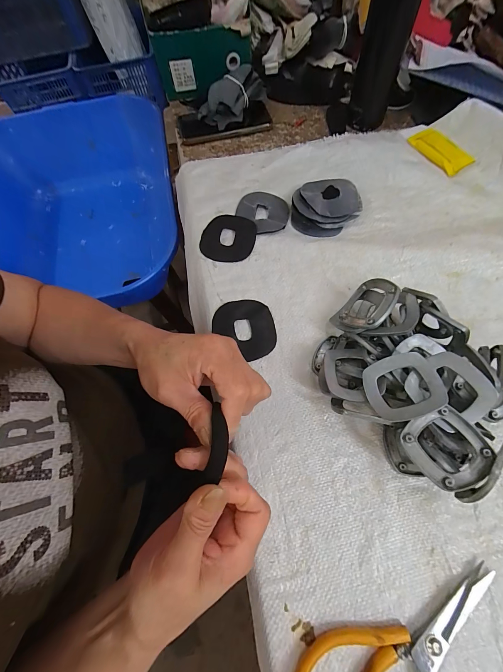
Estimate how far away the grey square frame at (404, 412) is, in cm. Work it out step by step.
Edge pixels: (368, 402), (437, 373)
Real size ≈ 6.8 cm
Apparent size = √((437 - 368)² + (402 - 373)²) = 75 px
Focal length ≈ 280 px
Depth = focal length · real size / apparent size = 280 · 6.8 / 75 = 25.4 cm
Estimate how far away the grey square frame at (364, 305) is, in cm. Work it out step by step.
Edge pixels: (391, 281), (345, 332)
Real size ≈ 7.5 cm
Apparent size = √((391 - 345)² + (332 - 281)²) = 69 px
Depth = focal length · real size / apparent size = 280 · 7.5 / 69 = 30.4 cm
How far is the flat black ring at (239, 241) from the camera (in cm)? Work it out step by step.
Edge pixels: (200, 238), (256, 238)
Real size ≈ 7.9 cm
Apparent size = 256 - 200 = 56 px
Depth = focal length · real size / apparent size = 280 · 7.9 / 56 = 39.5 cm
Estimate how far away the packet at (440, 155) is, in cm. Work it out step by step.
Edge pixels: (418, 132), (463, 168)
Real size ≈ 9.5 cm
Apparent size = √((463 - 418)² + (168 - 132)²) = 58 px
Depth = focal length · real size / apparent size = 280 · 9.5 / 58 = 45.9 cm
